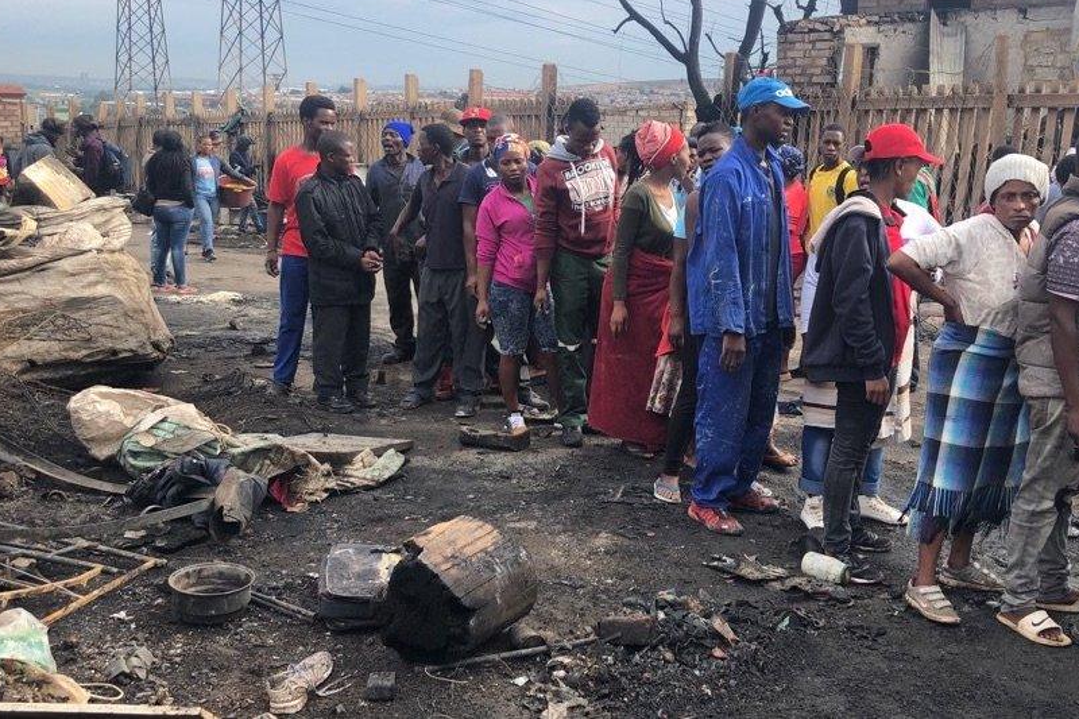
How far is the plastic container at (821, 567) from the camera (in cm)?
436.3
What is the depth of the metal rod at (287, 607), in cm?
400.0
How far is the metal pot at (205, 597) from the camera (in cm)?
390.4
